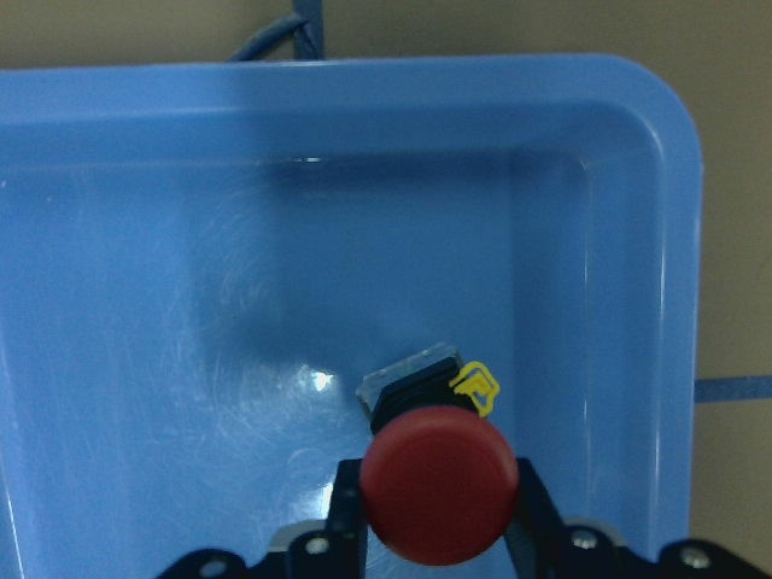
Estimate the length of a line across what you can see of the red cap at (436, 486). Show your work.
Real span ≈ 3.7 cm
Edges: (361, 486), (516, 486)
Span in pixels = 516 − 361 = 155 px
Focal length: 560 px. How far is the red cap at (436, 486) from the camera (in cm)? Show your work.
Depth = focal length × real span ÷ span in pixels = 560 × 3.7 ÷ 155 = 13.4 cm
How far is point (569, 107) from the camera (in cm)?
17.2
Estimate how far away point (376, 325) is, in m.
0.202
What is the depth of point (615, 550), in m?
0.109
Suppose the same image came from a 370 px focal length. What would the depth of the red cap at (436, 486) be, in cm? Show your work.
Depth = focal length × real span ÷ span in pixels = 370 × 3.7 ÷ 155 = 8.8 cm
